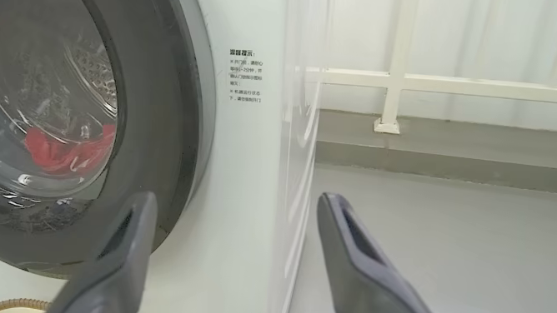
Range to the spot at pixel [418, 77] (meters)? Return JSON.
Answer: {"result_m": 1.321}
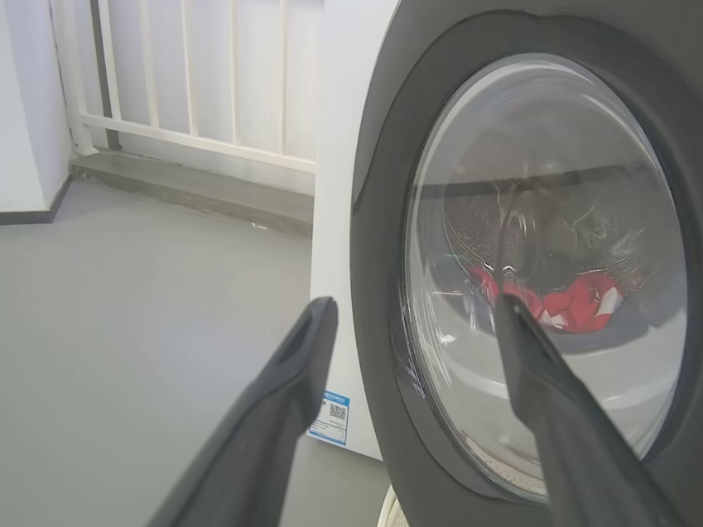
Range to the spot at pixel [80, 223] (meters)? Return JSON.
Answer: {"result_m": 1.588}
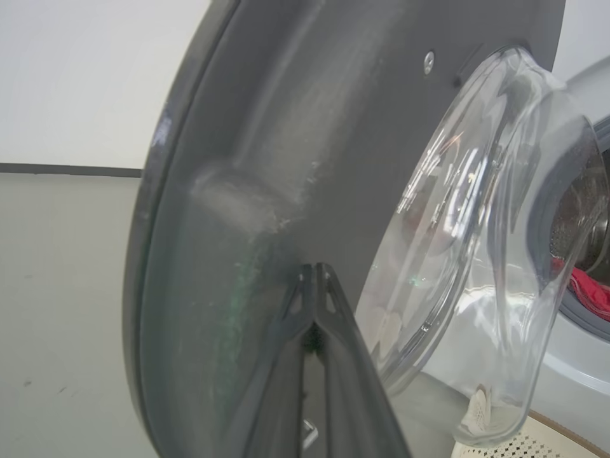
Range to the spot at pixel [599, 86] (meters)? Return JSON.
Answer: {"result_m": 0.355}
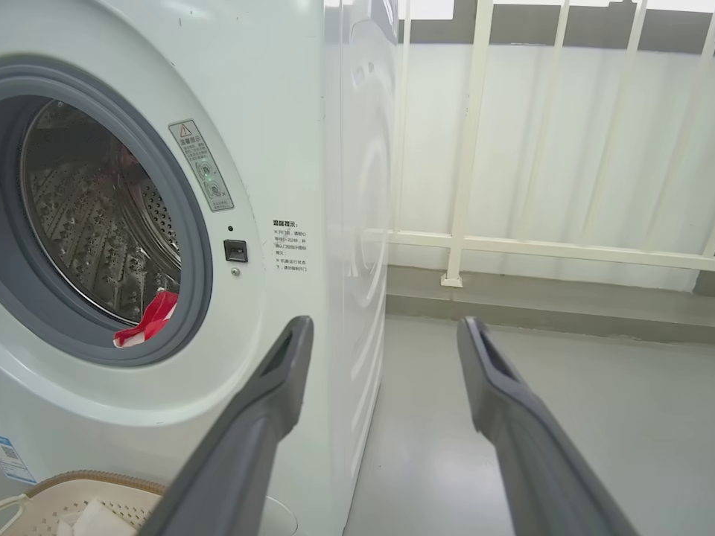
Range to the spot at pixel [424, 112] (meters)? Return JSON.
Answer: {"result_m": 1.258}
